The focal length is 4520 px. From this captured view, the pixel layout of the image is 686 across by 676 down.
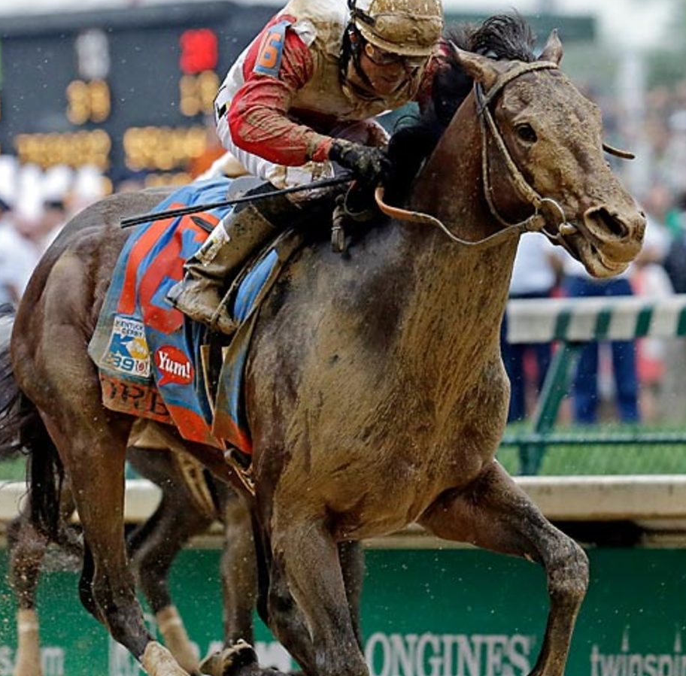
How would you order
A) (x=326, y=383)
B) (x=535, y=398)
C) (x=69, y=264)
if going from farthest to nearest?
(x=535, y=398), (x=69, y=264), (x=326, y=383)

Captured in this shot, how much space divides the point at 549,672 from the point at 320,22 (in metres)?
1.92

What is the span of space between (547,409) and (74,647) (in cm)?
224

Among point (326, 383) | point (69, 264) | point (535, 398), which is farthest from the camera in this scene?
point (535, 398)

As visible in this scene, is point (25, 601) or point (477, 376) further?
point (25, 601)

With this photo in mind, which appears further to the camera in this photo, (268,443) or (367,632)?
(367,632)

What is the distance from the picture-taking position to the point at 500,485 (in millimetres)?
12742

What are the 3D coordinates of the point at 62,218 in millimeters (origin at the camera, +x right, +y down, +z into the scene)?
(-1695, -724, 27326)

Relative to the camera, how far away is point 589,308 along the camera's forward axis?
16.1 metres

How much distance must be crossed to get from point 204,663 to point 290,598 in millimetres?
729

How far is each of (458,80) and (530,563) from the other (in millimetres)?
4293

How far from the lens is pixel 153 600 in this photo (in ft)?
52.4

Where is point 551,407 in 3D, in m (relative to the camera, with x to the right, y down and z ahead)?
(0.74, 0.25, 16.03)

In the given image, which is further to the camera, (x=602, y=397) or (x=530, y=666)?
(x=602, y=397)

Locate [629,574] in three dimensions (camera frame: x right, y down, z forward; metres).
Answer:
(1.01, 0.84, 15.96)

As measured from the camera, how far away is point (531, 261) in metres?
23.8

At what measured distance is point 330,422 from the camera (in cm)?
1215

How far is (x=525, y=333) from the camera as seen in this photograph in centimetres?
1636

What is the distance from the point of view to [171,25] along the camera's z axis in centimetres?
3161

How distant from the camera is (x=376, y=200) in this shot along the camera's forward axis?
39.7ft

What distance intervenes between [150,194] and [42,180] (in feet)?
54.5

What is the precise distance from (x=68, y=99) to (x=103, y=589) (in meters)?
18.1

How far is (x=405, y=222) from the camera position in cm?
1218
